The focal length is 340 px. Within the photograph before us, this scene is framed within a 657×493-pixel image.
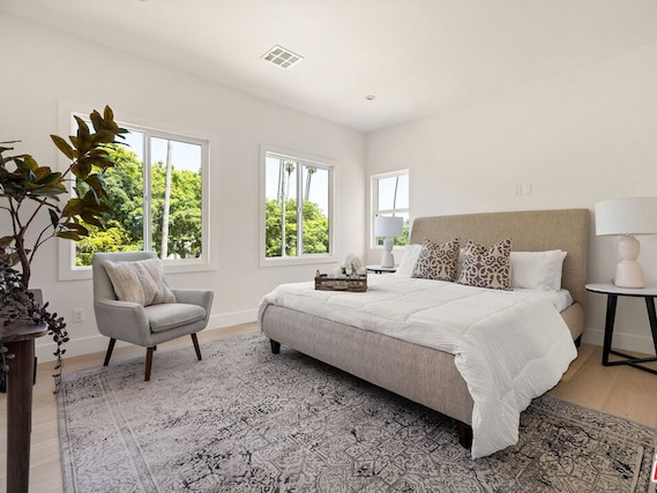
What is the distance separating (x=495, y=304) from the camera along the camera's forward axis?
2.15 meters

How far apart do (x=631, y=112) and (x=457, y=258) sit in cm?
198

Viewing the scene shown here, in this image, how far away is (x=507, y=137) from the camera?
3.75 metres

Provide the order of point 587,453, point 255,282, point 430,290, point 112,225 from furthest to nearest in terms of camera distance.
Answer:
1. point 255,282
2. point 112,225
3. point 430,290
4. point 587,453

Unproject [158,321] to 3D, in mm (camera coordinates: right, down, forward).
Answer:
(-1203, 534, 2423)

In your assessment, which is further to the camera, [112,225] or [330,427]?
[112,225]

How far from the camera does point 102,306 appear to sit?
8.35 feet

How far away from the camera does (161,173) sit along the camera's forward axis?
11.6 feet

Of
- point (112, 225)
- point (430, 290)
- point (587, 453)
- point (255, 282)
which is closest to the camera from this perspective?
point (587, 453)

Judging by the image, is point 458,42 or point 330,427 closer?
point 330,427

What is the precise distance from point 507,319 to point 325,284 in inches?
55.9

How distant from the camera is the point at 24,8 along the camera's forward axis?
8.48 ft

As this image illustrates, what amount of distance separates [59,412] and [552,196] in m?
4.42

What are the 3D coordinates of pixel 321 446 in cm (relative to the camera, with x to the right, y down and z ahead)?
(-3, 98, 165)

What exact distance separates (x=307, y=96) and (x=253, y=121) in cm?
72

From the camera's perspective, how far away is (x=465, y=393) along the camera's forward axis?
1533 mm

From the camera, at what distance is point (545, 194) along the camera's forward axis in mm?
3476

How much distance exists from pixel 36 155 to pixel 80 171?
1174 mm

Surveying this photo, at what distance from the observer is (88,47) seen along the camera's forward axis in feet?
9.83

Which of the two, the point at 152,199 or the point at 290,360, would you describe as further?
the point at 152,199

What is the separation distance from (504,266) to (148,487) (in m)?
2.91

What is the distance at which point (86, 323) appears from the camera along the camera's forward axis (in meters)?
3.00

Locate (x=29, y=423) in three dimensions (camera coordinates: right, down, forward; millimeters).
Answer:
(-998, 591, 1152)
